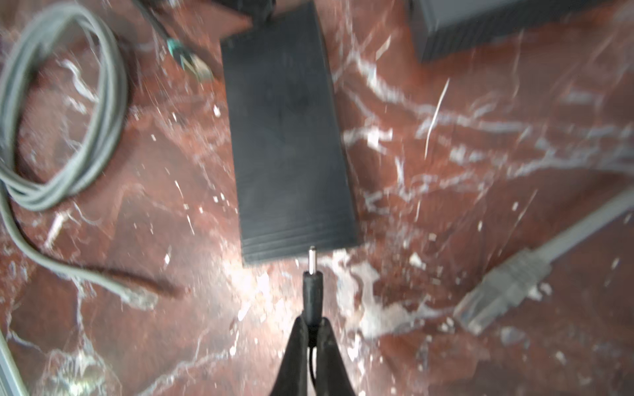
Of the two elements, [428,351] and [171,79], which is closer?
[428,351]

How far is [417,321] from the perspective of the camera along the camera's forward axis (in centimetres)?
12.1

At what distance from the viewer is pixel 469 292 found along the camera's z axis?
11.5 centimetres

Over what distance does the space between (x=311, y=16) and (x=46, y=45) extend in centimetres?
32.8

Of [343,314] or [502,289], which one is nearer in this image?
[502,289]

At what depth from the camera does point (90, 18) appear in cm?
20.4

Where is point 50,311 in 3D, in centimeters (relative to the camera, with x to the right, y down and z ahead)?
(-23.7, 9.6, 20.3)

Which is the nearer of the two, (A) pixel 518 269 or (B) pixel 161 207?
(A) pixel 518 269

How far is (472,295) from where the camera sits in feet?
0.361

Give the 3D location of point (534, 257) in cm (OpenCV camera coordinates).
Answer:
(10.2, 2.4, 10.0)

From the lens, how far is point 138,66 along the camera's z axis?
0.687 ft

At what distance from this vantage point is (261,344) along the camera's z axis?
143 millimetres

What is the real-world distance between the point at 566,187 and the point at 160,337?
264mm

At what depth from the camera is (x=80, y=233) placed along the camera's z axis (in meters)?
0.205

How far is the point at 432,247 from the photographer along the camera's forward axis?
123 mm

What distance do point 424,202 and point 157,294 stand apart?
0.198 m

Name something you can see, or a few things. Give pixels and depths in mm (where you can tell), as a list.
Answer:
- switch [288, 144]: 126 mm
- black barrel plug [311, 288]

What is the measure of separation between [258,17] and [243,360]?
0.200m
